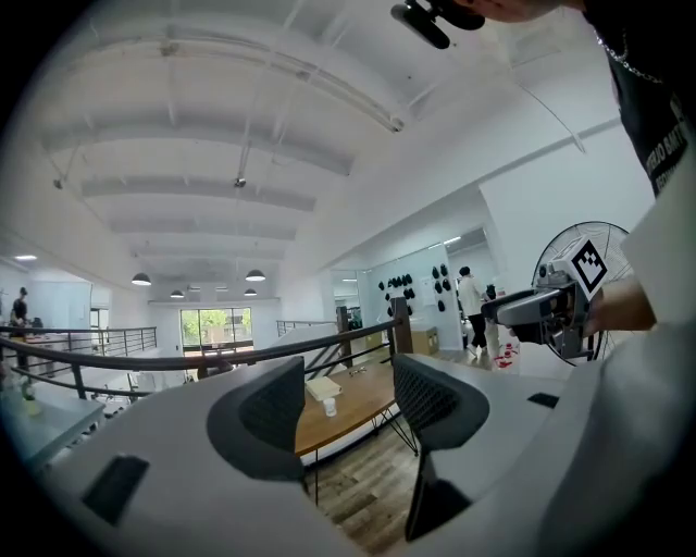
Find any table. Give the pixel, then the depth in m.
Answer: (353, 405), 0.72m
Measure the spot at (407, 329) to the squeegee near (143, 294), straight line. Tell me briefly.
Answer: I can't see the squeegee here.
Which would the camera see as farther away: the spot at (281, 243) or the spot at (353, 332)? Answer in a sentence.
Answer: Of the spot at (281, 243) and the spot at (353, 332), the one farther from the camera is the spot at (281, 243).
Need depth of the spot at (496, 260) from the camera. Answer in a sentence.
Answer: The spot at (496, 260) has a depth from the camera of 2.39m.
